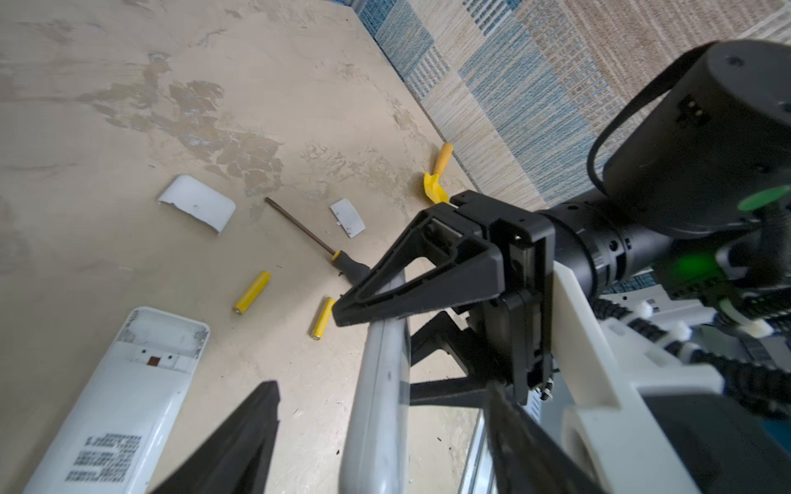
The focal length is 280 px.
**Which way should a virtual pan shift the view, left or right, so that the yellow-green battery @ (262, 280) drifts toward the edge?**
Right.

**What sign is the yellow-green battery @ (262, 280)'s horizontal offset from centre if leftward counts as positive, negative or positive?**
Positive.

